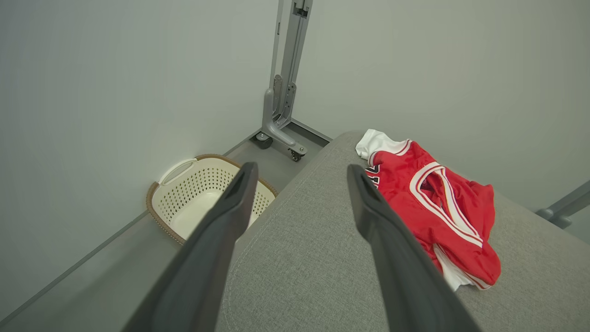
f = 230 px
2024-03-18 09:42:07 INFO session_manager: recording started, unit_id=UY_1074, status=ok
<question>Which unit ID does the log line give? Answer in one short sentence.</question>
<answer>The unit ID is UY_1074.</answer>
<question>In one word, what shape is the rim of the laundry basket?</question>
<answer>Oval</answer>
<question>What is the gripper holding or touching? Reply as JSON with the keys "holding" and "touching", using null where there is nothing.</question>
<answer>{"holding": null, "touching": null}</answer>
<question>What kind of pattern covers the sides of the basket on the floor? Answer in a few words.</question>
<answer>Rows of small holes</answer>
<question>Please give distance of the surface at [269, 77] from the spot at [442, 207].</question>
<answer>The distance of the surface at [269, 77] from the spot at [442, 207] is about 23.9 inches.</answer>
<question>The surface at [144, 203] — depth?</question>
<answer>Along the camera's viewing axis, the surface at [144, 203] is 20.9 inches out.</answer>
